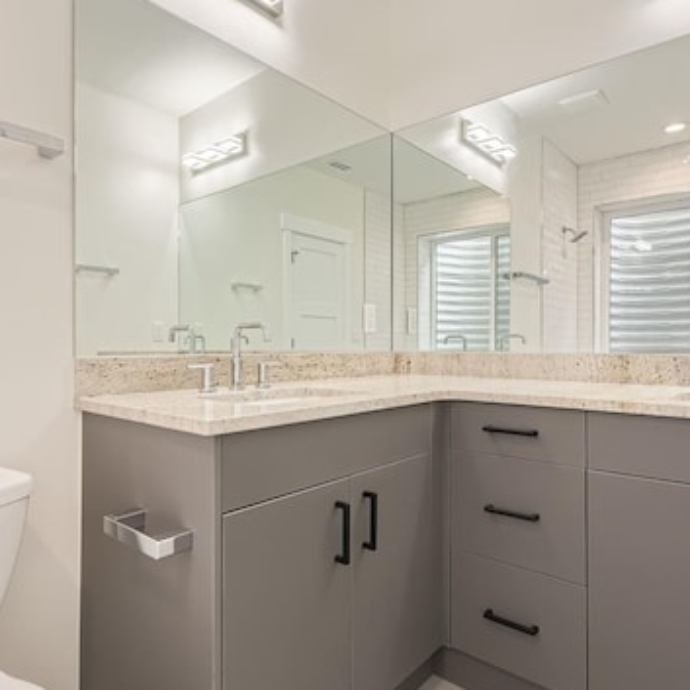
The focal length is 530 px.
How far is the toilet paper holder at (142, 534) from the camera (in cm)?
108.5
